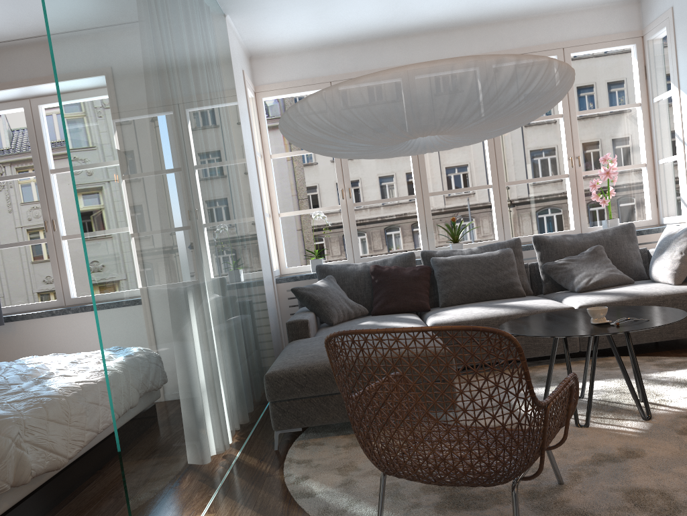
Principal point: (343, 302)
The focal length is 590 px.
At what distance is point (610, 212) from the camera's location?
5.17 metres

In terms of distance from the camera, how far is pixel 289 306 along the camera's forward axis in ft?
17.3

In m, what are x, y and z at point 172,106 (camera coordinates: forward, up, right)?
(2.67, 0.88, -0.77)

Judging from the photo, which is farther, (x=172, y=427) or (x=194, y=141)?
(x=194, y=141)

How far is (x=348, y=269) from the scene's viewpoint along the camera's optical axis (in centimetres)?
483

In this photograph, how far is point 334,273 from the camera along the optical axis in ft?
15.8

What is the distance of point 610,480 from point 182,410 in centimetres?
160

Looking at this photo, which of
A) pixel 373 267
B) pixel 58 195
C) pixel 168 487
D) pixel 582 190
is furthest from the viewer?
pixel 58 195

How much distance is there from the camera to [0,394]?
248 centimetres

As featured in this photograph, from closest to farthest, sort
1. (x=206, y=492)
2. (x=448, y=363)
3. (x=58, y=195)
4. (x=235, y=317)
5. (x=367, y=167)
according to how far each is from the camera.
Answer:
(x=448, y=363)
(x=206, y=492)
(x=235, y=317)
(x=58, y=195)
(x=367, y=167)

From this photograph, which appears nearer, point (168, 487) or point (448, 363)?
point (448, 363)

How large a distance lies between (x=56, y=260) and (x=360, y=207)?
188ft

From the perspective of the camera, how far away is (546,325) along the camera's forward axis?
289 centimetres

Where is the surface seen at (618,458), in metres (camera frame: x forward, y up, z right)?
(2.33, -0.61, 1.08)

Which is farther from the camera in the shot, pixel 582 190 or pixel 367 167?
pixel 367 167

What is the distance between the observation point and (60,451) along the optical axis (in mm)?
2458

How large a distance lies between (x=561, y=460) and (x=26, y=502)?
2197 millimetres

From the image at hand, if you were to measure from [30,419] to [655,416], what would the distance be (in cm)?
272

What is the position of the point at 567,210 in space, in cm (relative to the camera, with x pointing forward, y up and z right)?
(5136, 796, 1937)

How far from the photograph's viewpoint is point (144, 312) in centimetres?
201

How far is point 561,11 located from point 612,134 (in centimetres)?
4992

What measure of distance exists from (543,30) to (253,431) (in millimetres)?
4260

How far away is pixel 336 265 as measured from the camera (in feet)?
16.0
